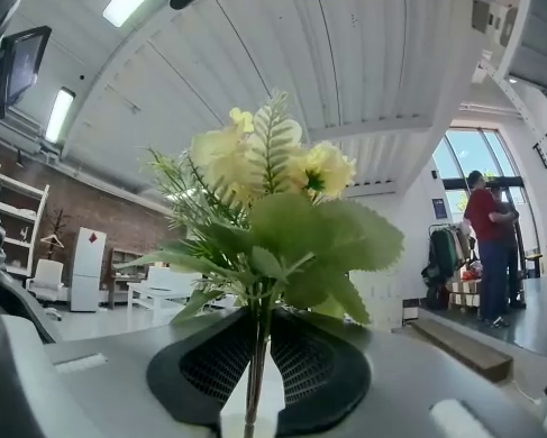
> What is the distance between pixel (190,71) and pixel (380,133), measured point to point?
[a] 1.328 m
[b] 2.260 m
b
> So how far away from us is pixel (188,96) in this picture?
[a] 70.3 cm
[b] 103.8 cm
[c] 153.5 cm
c
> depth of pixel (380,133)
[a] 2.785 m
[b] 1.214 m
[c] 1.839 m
c
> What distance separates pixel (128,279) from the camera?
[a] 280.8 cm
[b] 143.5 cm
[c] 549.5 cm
a
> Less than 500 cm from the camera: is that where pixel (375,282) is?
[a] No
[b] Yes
b
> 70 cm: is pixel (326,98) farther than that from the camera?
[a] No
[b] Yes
b
